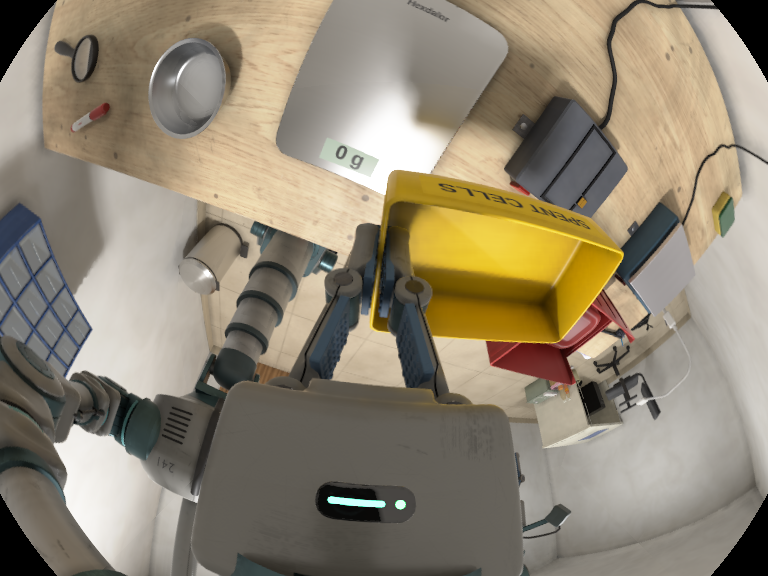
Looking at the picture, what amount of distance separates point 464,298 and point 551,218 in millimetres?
88

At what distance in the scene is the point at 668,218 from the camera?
0.727ft

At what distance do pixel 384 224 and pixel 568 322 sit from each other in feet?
0.48

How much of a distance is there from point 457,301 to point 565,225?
9.2 cm

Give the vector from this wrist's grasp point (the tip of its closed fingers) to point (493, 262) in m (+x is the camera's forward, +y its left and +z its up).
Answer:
(0.027, -0.074, 0.001)

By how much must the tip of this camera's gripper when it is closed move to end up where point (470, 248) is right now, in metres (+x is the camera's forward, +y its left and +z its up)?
(0.021, -0.056, 0.009)

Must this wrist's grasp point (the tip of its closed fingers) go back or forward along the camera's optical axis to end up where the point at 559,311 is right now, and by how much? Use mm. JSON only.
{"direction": "forward", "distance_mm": 29}

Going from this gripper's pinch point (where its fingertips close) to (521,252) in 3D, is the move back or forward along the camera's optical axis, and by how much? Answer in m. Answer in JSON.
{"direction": "forward", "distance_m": 0.020}

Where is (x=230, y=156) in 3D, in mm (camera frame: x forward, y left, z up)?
(256, 189, 162)

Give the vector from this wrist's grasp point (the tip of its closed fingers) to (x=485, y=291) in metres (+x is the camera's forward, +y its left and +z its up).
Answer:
(0.045, -0.076, -0.018)

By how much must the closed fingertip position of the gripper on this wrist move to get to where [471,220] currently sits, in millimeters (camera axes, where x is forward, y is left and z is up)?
(7, -53, 24)

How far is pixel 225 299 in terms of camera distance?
1.77 metres

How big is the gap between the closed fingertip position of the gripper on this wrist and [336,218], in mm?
205

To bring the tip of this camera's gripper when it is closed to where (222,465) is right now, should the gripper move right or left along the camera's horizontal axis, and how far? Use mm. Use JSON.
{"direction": "left", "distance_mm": 31}

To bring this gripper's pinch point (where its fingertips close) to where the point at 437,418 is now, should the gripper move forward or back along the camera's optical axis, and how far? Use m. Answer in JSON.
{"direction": "back", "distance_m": 0.083}

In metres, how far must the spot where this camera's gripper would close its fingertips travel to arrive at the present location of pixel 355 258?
0.02

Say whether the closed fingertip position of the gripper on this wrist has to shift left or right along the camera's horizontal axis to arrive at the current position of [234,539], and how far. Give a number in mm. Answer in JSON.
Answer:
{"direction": "left", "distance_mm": 26}

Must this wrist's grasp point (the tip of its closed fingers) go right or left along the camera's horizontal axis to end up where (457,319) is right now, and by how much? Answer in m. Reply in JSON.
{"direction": "right", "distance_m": 0.050}

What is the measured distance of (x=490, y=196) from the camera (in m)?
0.11

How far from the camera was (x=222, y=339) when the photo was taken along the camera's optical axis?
2.17 metres
